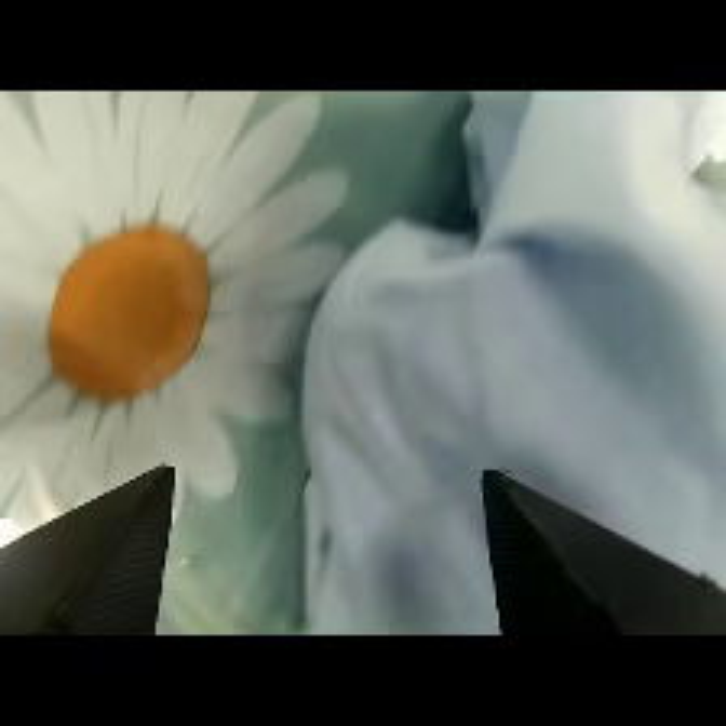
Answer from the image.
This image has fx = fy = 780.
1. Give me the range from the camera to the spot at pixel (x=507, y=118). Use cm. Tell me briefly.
Roughly 22.4 centimetres.
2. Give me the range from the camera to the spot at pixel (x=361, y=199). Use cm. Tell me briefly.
Roughly 19.9 centimetres.
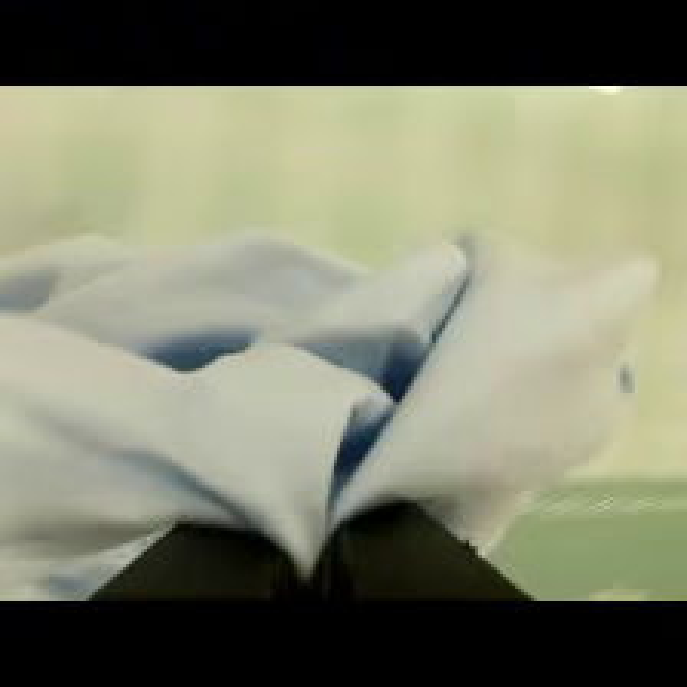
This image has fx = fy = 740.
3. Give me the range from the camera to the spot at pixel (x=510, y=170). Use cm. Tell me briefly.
Roughly 45.8 centimetres.
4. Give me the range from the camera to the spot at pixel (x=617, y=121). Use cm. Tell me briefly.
Roughly 48.6 centimetres.
